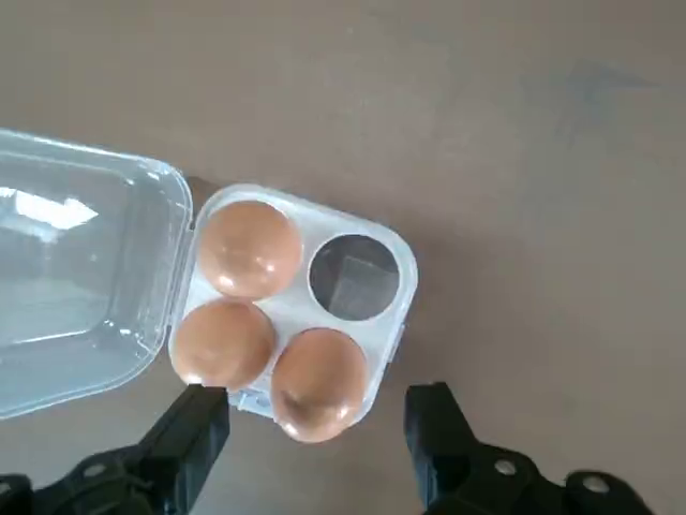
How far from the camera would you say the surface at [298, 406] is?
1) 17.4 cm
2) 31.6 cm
1) 17.4 cm
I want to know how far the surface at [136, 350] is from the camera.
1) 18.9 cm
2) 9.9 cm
1) 18.9 cm
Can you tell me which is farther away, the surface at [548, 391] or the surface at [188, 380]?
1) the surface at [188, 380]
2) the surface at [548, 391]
2) the surface at [548, 391]
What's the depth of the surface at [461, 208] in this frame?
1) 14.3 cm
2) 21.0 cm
2) 21.0 cm
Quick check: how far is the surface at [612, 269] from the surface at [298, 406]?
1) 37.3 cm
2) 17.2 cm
2) 17.2 cm
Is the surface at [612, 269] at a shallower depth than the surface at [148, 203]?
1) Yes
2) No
2) No
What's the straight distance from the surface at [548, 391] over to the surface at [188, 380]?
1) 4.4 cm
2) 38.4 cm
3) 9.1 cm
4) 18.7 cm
4) 18.7 cm
